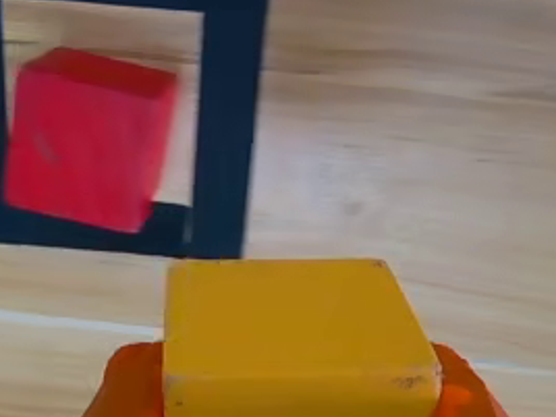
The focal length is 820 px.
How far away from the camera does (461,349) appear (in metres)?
0.291

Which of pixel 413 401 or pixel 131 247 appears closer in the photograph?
pixel 413 401

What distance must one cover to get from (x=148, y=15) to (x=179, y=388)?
16.8cm

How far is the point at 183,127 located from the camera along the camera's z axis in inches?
10.59

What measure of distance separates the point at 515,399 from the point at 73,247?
0.170 metres

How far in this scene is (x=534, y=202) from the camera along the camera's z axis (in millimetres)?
273

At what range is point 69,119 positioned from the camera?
0.227 metres

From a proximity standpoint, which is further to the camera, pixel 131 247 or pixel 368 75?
pixel 131 247

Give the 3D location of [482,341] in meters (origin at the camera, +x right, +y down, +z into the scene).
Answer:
(0.073, 0.048, 0.290)

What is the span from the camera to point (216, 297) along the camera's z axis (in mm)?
134

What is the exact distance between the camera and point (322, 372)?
0.117 metres

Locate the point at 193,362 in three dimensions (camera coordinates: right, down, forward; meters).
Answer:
(-0.012, 0.023, 0.118)

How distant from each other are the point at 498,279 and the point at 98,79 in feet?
0.487

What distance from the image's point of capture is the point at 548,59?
25.7cm

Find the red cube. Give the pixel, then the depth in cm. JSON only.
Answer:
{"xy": [88, 140], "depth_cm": 22.9}

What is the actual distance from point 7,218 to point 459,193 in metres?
0.154

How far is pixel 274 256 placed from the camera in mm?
284

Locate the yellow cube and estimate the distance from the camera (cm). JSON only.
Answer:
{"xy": [293, 403], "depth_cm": 11.6}
